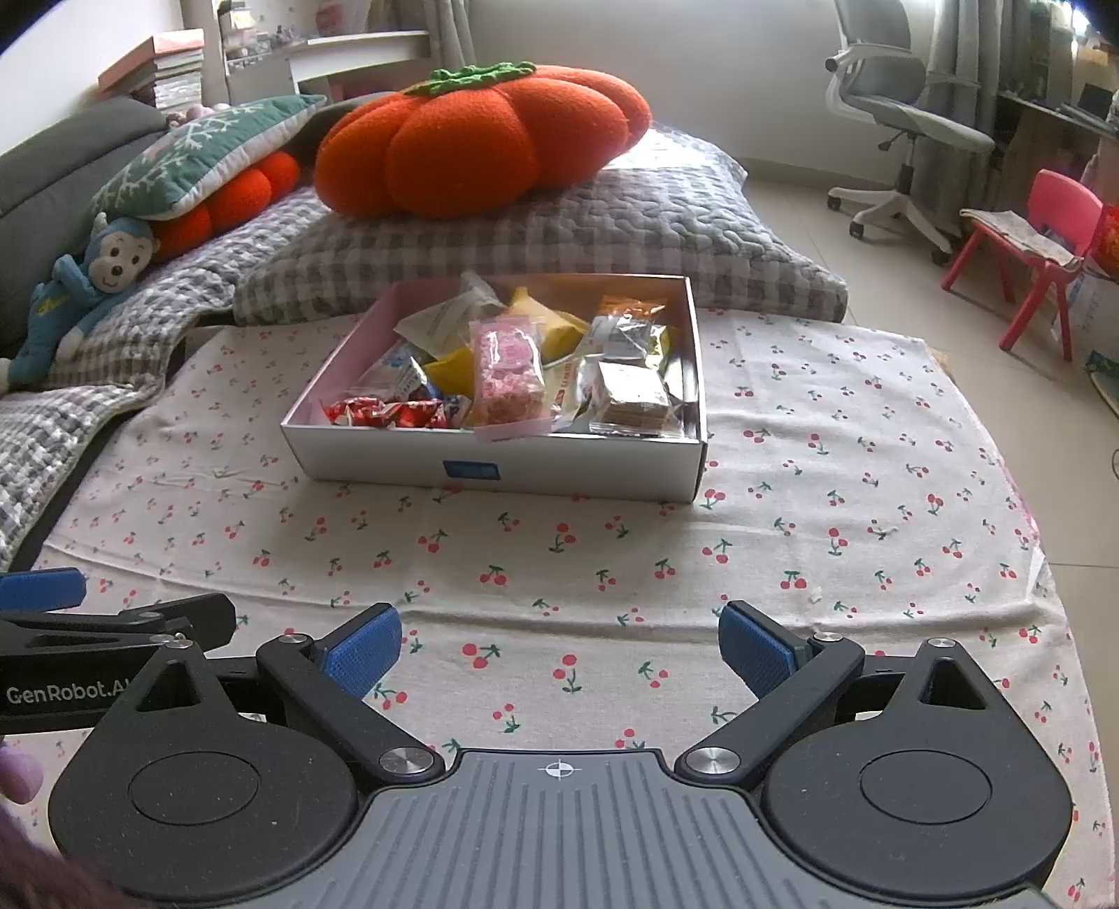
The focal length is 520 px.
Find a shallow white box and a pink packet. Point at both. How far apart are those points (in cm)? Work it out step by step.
Shallow white box: at (553, 465), depth ≈ 27.9 cm
Pink packet: at (510, 405), depth ≈ 26.7 cm
Difference across the image ≈ 3.7 cm
Depth difference = 27.9 - 26.7 = 1.2 cm
Straight-line distance = sqrt(difference across the image^2 + depth difference^2) = sqrt(3.7^2 + 1.2^2) = 3.9 cm
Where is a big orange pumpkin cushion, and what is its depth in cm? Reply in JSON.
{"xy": [460, 143], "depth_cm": 37.4}
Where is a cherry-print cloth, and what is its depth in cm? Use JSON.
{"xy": [860, 506], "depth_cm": 27.6}
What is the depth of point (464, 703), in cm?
21.7
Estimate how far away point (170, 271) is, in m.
0.527
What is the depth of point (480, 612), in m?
0.248
